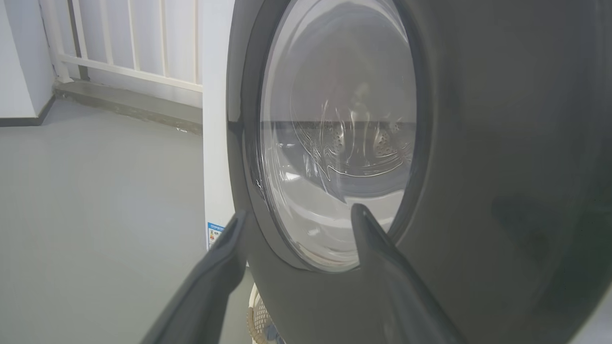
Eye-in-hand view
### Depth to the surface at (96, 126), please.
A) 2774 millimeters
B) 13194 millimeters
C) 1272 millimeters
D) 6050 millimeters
C

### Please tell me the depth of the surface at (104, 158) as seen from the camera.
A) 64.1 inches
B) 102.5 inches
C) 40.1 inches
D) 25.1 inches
C

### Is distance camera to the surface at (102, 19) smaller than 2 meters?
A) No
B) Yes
B

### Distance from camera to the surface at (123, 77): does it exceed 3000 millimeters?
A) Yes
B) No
B

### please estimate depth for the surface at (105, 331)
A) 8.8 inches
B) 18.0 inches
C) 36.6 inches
B

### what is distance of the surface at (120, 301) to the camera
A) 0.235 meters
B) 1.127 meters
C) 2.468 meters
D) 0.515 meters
D

